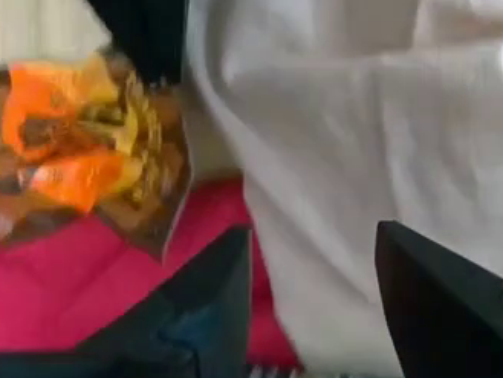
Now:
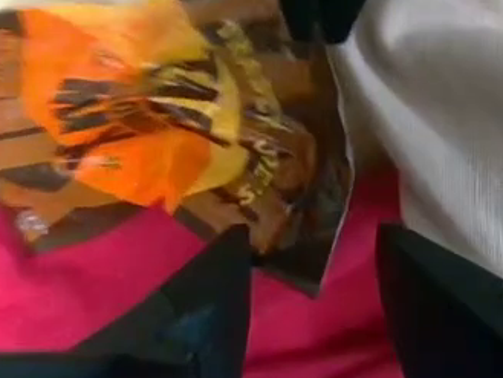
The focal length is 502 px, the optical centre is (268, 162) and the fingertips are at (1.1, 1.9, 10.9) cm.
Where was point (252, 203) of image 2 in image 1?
[141, 200]
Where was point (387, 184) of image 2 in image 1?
[230, 180]
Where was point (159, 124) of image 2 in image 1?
[88, 145]
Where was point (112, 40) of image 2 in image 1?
[64, 86]
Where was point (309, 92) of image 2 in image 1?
[176, 120]
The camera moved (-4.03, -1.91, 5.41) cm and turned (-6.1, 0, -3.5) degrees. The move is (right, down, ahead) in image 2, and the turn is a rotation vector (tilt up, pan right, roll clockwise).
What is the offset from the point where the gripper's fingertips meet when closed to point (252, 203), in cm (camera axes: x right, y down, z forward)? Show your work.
Same point in image 1: (141, 200)
Lens distortion: small
Without the rotation = (141, 200) rotated by (6.1, 0, 3.5) degrees = (141, 139)
Shift in x = 141 - 252 = -111 px
Pixels from centre = 141 - 268 = -127 px
Depth = (focal length * move right - pixels from centre * move ahead) / shift = (502 * (-4.03) - (-127) * 5.41) / (-111) = (-2023.06 - (-687.07)) / (-111) = -1335.99 / (-111) = 12.0 cm
Right of the camera = (x - centre x) * depth / focal length = (252 - 268) * 12.0 / 502 = -0.4 cm
Down from the camera = (y - centre y) * depth / focal length = (203 - 162) * 12.0 / 502 = 1.0 cm
From the fingertips = (right, down, depth) - fingertips = (-0.4, 1.0, 12.0) - (1.1, 1.9, 10.9) = (-1.5, -0.9, 1.1) cm
Would the fingertips close on that exact spot? maybe
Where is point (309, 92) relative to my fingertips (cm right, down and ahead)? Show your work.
Same point in image 1: (176, 120)
Lens distortion: small
Without the rotation = (176, 120) rotated by (6.1, 0, 3.5) degrees = (179, 60)
Shift in x = 179 - 309 = -130 px
Pixels from centre = 179 - 268 = -89 px
Depth = (focal length * move right - pixels from centre * move ahead) / shift = (502 * (-4.03) - (-89) * 5.41) / (-130) = (-2023.06 - (-481.49)) / (-130) = -1541.57 / (-130) = 11.9 cm
Right of the camera = (x - centre x) * depth / focal length = (309 - 268) * 11.9 / 502 = 1.0 cm
Down from the camera = (y - centre y) * depth / focal length = (92 - 162) * 11.9 / 502 = -1.7 cm
From the fingertips = (right, down, depth) - fingertips = (1.0, -1.7, 11.9) - (1.1, 1.9, 10.9) = (-0.1, -3.6, 1.0) cm
Would the fingertips close on that exact spot? no
